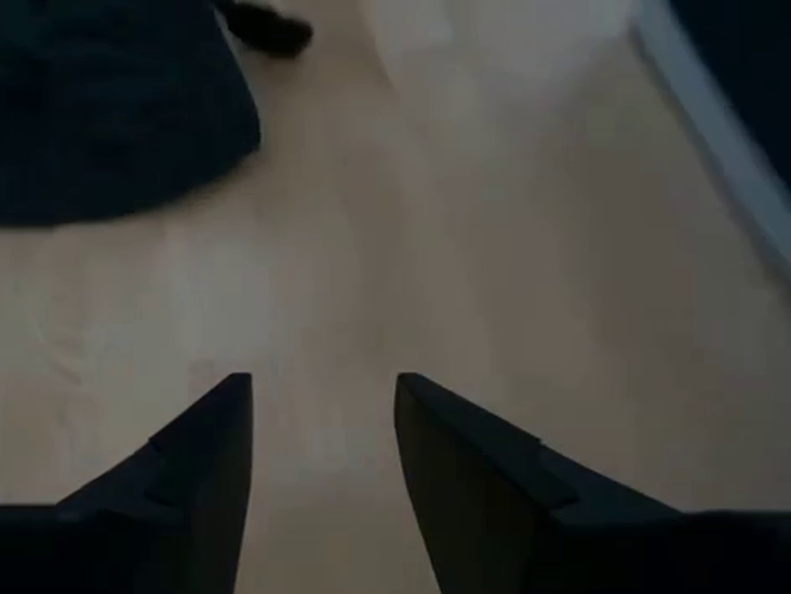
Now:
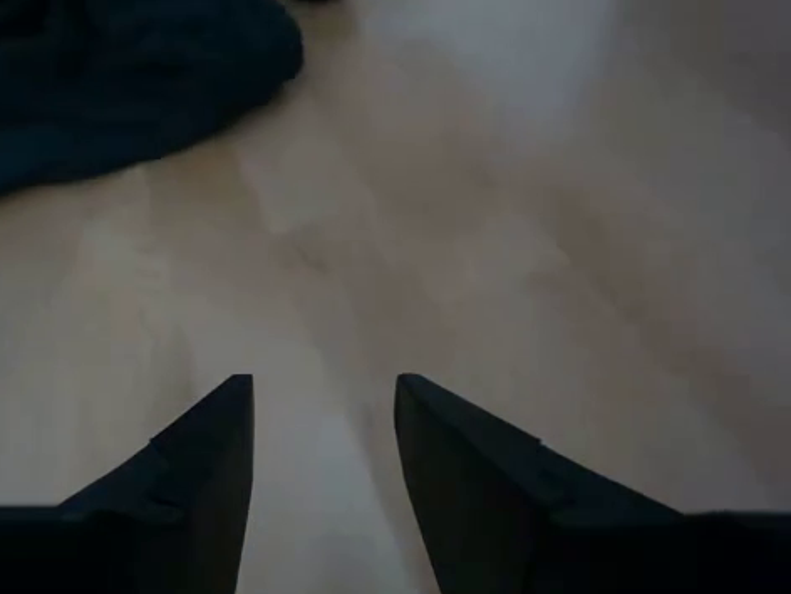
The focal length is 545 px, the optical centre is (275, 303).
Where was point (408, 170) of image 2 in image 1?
[331, 303]
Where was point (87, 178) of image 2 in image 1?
[30, 226]
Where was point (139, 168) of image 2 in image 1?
[83, 228]
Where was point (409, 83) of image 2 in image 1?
[354, 190]
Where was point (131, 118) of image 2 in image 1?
[77, 175]
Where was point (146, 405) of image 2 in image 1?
hidden
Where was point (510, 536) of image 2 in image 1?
on the gripper
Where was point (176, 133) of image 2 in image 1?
[122, 198]
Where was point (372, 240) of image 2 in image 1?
[287, 377]
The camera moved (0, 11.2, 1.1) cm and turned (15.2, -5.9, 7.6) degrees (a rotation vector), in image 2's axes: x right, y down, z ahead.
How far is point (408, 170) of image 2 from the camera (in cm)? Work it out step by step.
Match in image 1: (331, 303)
Lens distortion: small
With the camera's turn undone = (331, 303) rotated by (-15.2, 5.9, -7.6) degrees = (401, 440)
Disparity in y = 440 - 170 = 270 px
Pixels from centre = 440 - 303 = 137 px
Depth = (focal length * move down - pixels from centre * move ahead) / disparity = (545 * 11.2 - 137 * 1.1) / 270 = (6104 - 150.7) / 270 = 5953.3 / 270 = 22.0 cm
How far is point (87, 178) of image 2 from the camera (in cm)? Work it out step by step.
Match in image 1: (30, 226)
Lens distortion: small
With the camera's turn undone = (30, 226) rotated by (-15.2, 5.9, -7.6) degrees = (95, 400)
Disparity in y = 400 - 178 = 222 px
Pixels from centre = 400 - 303 = 97 px
Depth = (focal length * move down - pixels from centre * move ahead) / disparity = (545 * 11.2 - 97 * 1.1) / 222 = (6104 - 106.7) / 222 = 5997.3 / 222 = 27.0 cm
